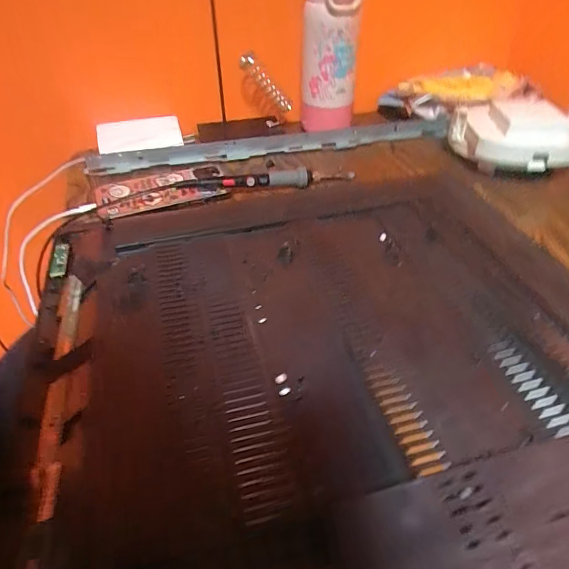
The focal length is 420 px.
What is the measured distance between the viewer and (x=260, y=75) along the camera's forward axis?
488 mm

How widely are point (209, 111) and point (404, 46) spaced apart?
0.273 metres

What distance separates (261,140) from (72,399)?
0.385m

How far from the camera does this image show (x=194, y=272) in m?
0.314

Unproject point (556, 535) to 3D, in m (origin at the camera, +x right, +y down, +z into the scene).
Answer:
(0.112, 0.103, 0.172)

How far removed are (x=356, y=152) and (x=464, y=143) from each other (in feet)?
0.421

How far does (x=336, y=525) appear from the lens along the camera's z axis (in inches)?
6.97

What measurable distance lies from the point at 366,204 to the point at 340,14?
8.30 inches

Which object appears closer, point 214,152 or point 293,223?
point 293,223

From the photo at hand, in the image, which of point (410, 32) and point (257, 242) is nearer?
point (257, 242)

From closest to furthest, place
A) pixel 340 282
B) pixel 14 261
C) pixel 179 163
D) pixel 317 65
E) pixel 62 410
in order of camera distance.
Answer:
pixel 62 410
pixel 340 282
pixel 317 65
pixel 179 163
pixel 14 261

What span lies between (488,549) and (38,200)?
1.948 ft

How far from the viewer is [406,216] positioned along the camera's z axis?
352 mm

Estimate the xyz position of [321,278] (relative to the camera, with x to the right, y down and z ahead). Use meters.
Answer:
(0.029, -0.005, 0.328)

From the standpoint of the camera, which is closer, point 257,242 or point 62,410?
point 62,410

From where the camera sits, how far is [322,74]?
47.4 cm

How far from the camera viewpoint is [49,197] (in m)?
0.542

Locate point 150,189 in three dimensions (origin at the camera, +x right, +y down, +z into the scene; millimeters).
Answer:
(-148, -104, 463)

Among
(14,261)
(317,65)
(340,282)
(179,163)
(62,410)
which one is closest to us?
(62,410)

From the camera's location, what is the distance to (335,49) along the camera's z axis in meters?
0.464

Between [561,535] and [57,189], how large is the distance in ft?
1.892

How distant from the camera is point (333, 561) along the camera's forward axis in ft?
0.556

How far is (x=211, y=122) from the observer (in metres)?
0.586
